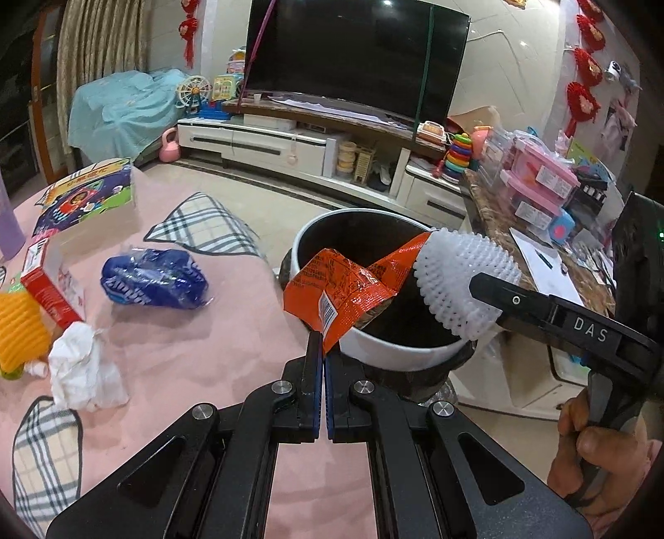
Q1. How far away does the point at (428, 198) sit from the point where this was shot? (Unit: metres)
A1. 1.089 metres or so.

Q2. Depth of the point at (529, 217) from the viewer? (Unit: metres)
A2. I'd estimate 0.484 metres.

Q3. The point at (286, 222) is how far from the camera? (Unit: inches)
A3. Roughly 46.0 inches from the viewpoint.

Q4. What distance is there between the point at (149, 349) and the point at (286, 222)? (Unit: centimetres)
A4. Roughly 103.9 centimetres in a straight line.

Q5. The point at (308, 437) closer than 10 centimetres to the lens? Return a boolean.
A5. true

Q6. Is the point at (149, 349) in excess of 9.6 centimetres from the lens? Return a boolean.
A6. true

